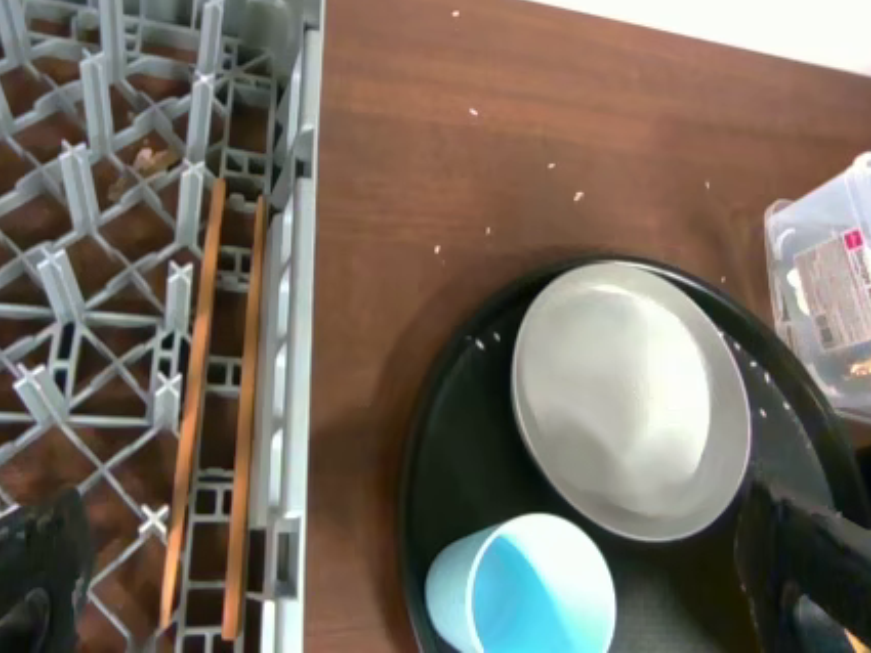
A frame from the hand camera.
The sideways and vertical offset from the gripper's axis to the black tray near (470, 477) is 31 mm to the right and 211 mm down.
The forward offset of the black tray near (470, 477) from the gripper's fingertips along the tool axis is 241 mm.
